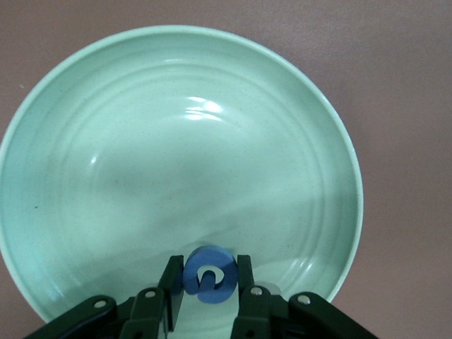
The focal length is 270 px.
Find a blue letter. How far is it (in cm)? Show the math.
Position in the image: (207, 273)
Endpoints: (201, 302), (220, 247)
Size in the image = √((220 - 201)² + (302 - 247)²) = 58 px
True size ≈ 3.0 cm
Depth = focal length × true size / size in the image = 270 × 3.0 / 58 = 14.0 cm
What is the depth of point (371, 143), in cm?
16.8
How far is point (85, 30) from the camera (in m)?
0.15
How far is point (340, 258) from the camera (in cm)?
15.8
